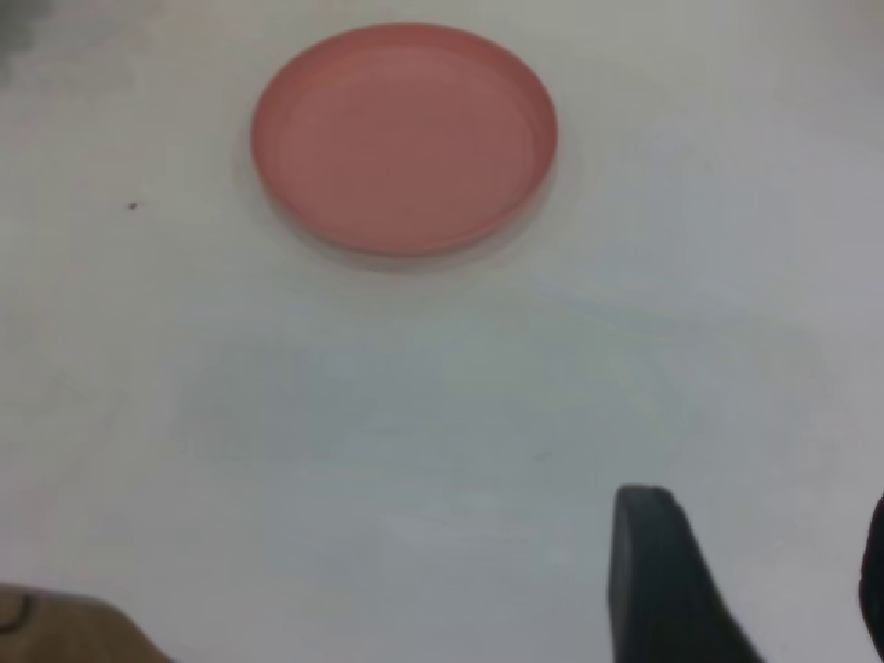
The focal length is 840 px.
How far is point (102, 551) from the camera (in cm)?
43.2
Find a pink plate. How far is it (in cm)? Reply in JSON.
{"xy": [404, 137], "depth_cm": 57.3}
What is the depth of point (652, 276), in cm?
52.0
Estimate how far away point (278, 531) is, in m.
0.438
